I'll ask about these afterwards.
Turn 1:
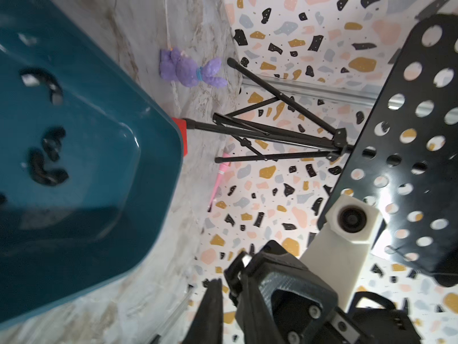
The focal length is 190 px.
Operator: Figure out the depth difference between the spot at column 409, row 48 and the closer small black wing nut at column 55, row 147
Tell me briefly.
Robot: Estimated 123 mm.
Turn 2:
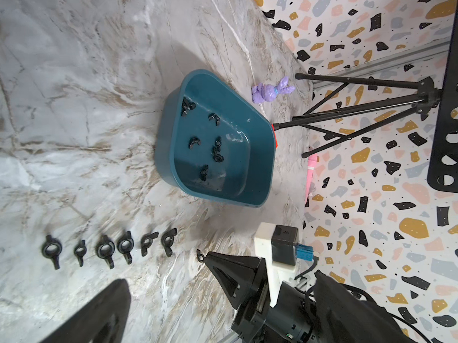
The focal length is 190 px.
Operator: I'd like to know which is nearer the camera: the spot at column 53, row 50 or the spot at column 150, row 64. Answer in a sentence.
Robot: Pretty sure it's the spot at column 53, row 50.
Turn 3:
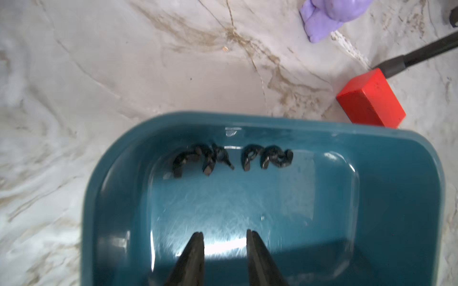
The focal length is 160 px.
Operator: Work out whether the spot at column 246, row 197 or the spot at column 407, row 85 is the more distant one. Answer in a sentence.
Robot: It would be the spot at column 407, row 85.
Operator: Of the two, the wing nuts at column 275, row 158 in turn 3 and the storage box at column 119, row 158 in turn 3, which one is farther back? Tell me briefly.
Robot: the wing nuts
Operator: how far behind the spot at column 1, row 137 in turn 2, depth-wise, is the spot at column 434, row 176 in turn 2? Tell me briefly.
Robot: 255 mm, approximately.
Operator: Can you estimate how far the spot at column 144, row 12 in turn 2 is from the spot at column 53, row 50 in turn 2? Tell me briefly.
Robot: Approximately 128 mm.
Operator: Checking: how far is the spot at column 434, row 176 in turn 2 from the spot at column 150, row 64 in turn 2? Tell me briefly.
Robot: Straight line: 584 mm.
